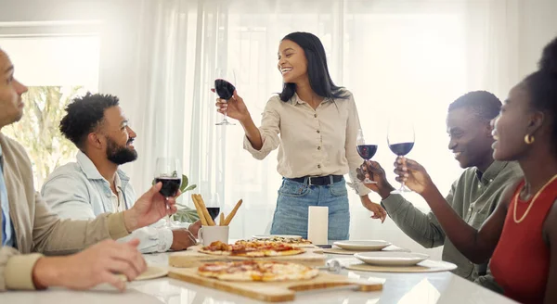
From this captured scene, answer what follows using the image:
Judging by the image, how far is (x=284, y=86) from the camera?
3.08 m

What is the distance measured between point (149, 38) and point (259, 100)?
1047 mm

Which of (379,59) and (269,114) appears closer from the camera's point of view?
(269,114)

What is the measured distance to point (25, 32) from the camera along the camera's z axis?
210 inches

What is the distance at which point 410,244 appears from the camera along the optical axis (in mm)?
4844

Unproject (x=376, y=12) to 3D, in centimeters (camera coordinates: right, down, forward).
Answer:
(79, -113, 495)

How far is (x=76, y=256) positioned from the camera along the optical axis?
1.08 meters

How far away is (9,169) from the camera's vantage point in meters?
1.47

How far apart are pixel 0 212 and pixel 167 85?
149 inches

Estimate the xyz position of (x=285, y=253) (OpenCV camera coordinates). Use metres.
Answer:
(0.02, 0.26, 1.58)

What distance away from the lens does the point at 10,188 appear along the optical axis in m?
1.44

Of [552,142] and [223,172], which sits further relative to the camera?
[223,172]

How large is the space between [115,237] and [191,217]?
2609mm

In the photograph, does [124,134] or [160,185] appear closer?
[160,185]

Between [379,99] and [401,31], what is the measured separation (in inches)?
23.4

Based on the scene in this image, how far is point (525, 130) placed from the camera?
1.53 metres

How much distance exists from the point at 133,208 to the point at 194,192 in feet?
10.8

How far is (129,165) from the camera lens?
5.01m

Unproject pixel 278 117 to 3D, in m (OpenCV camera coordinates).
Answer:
(0.00, -0.17, 3.03)

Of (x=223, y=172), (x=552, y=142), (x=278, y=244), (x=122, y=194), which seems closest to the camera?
(x=552, y=142)

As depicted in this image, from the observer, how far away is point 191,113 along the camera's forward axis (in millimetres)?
5000

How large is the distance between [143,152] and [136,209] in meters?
3.49

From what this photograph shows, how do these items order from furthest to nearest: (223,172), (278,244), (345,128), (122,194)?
(223,172), (345,128), (122,194), (278,244)
